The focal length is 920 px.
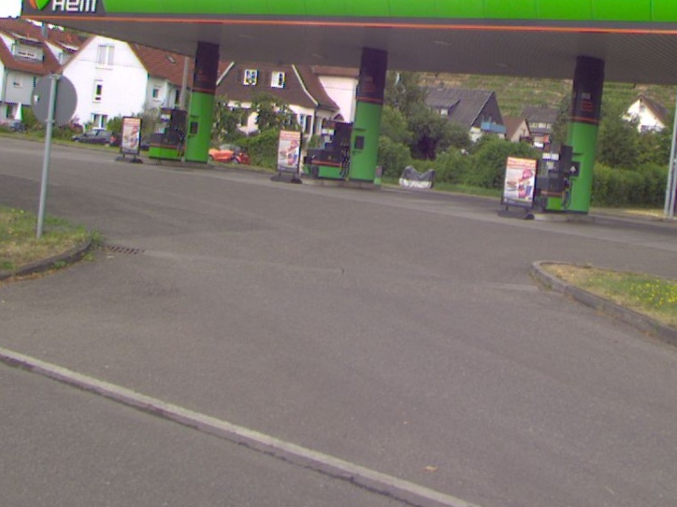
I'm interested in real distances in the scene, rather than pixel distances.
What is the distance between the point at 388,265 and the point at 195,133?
911 inches

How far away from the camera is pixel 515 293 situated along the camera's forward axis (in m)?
11.0

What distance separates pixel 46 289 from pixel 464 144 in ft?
223

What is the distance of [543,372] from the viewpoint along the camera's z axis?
7500mm

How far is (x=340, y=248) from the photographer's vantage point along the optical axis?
44.8 ft

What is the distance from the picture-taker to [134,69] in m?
74.6

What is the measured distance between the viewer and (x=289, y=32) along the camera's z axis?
28.0 m

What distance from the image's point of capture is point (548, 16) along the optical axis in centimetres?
2166

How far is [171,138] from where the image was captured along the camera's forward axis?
1310 inches

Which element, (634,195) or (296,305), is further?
(634,195)

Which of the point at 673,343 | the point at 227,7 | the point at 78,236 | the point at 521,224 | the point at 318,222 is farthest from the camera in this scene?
the point at 227,7

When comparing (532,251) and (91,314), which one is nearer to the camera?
(91,314)

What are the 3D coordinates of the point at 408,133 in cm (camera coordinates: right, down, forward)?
(550, -900, 7135)

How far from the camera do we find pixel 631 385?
24.0 ft

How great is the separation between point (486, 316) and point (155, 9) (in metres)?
22.5

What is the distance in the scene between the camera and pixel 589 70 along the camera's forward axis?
25531 millimetres

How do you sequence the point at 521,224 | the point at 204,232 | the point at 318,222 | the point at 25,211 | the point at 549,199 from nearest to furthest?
the point at 25,211
the point at 204,232
the point at 318,222
the point at 521,224
the point at 549,199

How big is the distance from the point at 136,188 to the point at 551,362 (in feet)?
44.9

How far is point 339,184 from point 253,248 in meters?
15.8

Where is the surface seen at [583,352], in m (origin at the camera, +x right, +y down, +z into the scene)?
(2.24, 0.87, 8.33)

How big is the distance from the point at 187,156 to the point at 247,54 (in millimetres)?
4797

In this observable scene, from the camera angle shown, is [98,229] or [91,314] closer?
[91,314]

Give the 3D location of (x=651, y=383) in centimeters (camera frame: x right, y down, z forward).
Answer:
(256, 102, 747)
